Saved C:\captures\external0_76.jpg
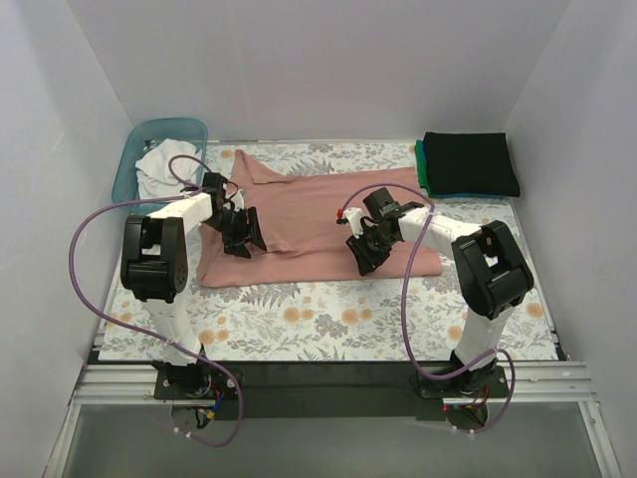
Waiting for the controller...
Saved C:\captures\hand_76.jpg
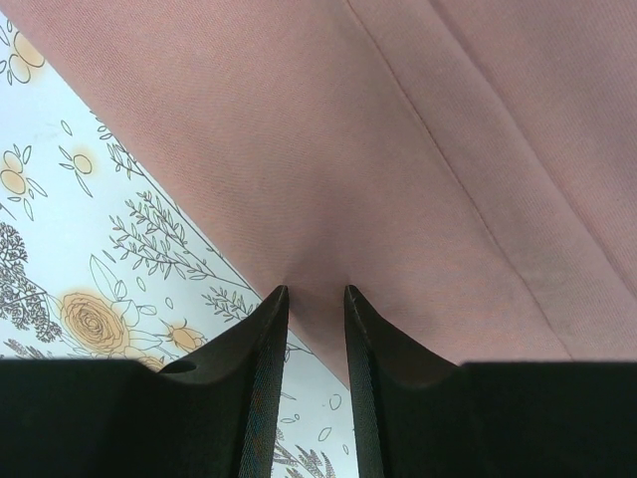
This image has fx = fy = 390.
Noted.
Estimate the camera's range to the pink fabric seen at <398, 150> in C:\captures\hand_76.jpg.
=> About 0.122 m.
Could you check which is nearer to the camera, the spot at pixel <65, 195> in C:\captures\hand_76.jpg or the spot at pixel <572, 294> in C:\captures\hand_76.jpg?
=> The spot at pixel <572, 294> in C:\captures\hand_76.jpg.
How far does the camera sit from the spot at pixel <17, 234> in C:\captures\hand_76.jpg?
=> About 0.186 m.
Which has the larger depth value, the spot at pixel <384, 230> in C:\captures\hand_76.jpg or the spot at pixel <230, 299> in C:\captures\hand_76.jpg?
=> The spot at pixel <230, 299> in C:\captures\hand_76.jpg.
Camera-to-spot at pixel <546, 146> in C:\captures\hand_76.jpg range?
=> About 0.113 m.
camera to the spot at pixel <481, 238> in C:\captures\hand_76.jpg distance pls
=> About 0.128 m.
